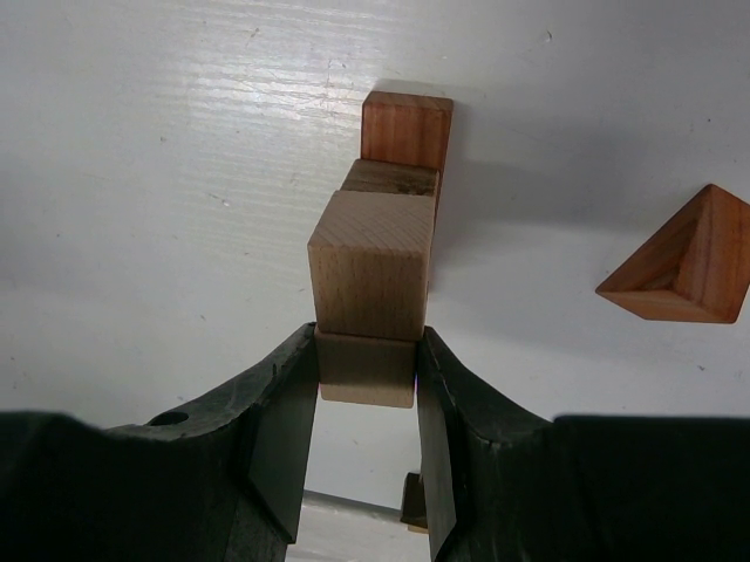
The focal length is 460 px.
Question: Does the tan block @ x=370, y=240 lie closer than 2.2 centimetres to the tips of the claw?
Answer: no

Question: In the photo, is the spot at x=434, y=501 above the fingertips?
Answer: no

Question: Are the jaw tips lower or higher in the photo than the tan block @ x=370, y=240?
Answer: lower

